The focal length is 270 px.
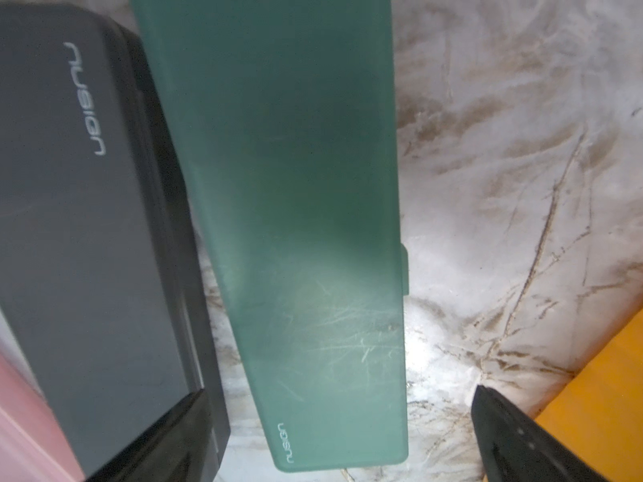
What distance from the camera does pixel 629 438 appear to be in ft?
0.324

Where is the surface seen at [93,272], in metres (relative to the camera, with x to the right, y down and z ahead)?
(-0.082, 0.011, 0.104)

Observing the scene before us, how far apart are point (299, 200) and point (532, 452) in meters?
0.090

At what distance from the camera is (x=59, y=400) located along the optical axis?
12.8 cm

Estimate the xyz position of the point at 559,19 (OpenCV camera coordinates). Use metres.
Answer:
(0.081, -0.070, 0.088)

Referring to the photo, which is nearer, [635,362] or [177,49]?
[177,49]

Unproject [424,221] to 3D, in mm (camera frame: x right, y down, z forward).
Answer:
(45, -8, 114)

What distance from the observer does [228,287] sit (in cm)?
10.3

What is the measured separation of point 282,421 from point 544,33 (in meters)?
0.177

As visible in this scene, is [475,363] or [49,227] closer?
[49,227]

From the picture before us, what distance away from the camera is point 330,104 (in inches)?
3.19

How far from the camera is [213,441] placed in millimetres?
140

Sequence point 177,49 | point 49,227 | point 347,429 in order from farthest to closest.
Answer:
point 347,429 > point 49,227 > point 177,49

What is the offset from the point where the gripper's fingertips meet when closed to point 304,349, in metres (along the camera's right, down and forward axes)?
(-0.014, -0.012, 0.018)

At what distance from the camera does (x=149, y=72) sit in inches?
3.66

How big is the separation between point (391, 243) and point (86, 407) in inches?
6.00

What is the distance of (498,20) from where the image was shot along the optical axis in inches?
3.53

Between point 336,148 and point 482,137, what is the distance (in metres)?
0.061

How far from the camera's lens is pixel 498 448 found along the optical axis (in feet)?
0.244

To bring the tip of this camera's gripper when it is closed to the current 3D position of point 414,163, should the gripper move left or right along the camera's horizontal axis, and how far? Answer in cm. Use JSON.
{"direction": "right", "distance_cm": 3.0}

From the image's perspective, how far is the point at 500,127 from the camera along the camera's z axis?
0.328ft

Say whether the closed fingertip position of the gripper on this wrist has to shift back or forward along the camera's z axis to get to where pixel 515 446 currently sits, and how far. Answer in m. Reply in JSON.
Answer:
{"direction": "back", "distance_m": 0.027}

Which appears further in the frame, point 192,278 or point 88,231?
point 192,278

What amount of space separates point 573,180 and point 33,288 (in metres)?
0.214

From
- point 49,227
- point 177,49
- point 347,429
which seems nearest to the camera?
point 177,49

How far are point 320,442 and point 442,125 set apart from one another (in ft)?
0.469

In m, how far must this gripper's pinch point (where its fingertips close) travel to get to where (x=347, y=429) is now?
0.044
